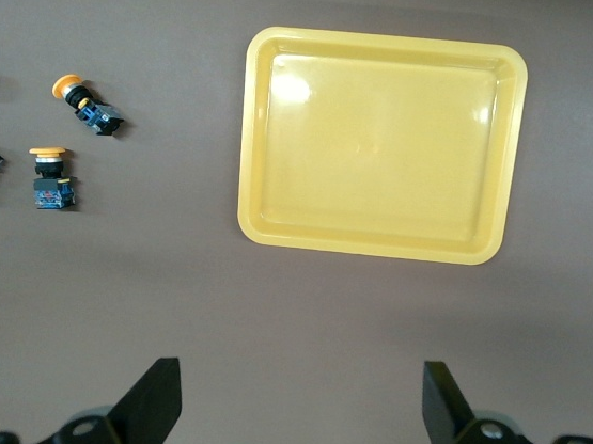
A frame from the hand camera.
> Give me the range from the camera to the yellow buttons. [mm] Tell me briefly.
Close to 535 millimetres.
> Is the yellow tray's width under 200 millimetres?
No.
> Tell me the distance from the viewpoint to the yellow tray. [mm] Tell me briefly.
I'd estimate 530 millimetres.
